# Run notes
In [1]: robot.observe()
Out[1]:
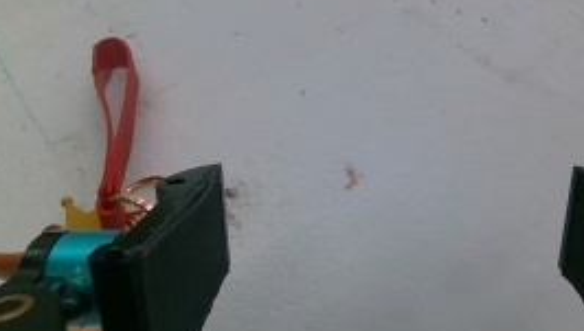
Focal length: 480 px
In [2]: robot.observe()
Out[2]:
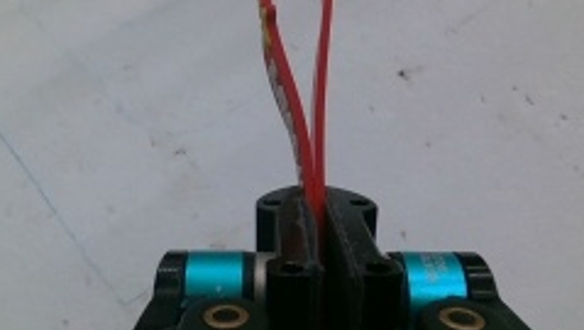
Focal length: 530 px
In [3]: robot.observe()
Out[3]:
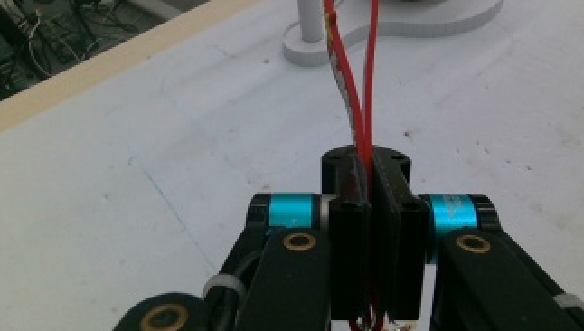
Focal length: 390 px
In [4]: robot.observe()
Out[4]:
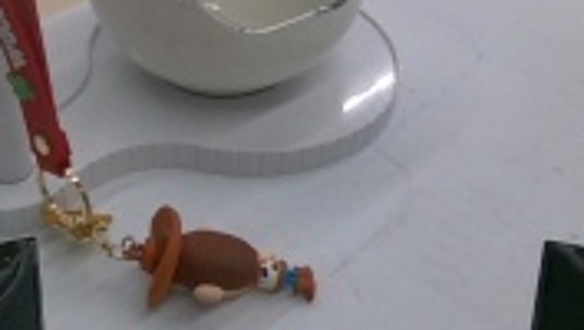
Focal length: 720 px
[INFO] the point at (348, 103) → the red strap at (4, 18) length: 7.3in.
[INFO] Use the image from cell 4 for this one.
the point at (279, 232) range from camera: 12.6in.
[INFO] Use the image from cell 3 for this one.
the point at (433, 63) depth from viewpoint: 13.3in.
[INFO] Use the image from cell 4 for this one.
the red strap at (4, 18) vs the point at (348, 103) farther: The point at (348, 103).
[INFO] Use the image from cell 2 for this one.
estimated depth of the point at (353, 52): 10.9in.
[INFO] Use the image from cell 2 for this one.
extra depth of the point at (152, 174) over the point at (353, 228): 5.5in.
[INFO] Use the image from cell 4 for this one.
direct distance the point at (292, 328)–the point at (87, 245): 3.7in.
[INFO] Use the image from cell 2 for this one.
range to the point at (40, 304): 7.9in.
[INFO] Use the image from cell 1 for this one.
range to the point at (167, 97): 9.2in.
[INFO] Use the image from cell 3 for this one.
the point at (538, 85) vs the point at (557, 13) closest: The point at (538, 85).
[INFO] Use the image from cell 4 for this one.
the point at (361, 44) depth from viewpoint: 16.3in.
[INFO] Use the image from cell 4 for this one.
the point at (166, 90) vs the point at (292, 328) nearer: The point at (292, 328).
